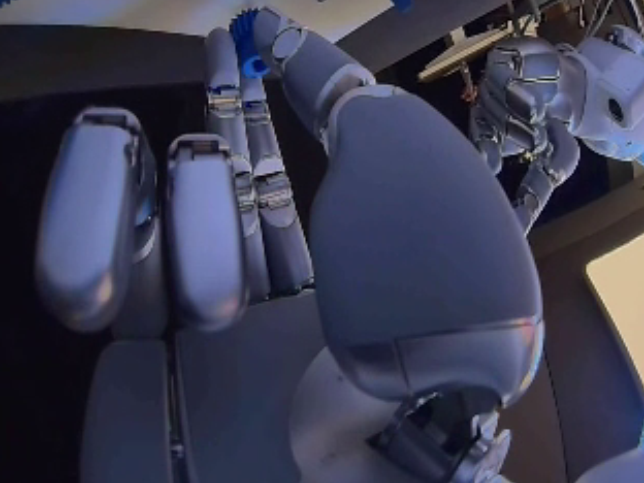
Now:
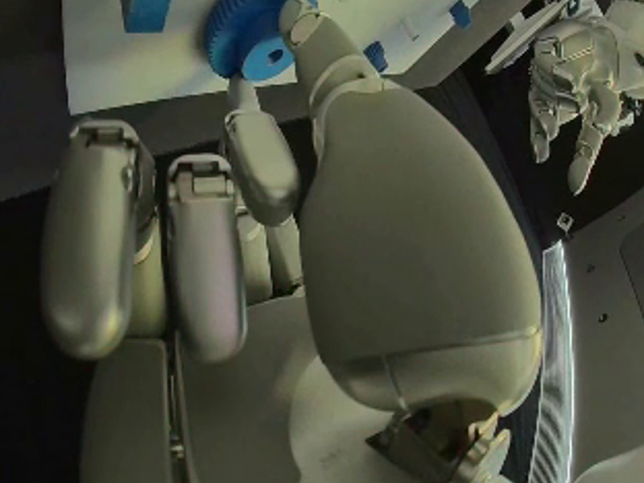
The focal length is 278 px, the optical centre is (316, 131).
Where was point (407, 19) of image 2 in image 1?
out of view
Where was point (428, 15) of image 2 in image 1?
out of view
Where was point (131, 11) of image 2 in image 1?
moved
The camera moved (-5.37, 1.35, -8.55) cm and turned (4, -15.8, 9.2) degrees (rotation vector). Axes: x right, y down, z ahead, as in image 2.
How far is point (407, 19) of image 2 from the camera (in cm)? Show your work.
In image 1: out of view, so can't triangulate
Estimated depth: about 23.7 cm
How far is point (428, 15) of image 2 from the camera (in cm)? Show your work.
In image 1: out of view, so can't triangulate
Estimated depth: about 26.2 cm
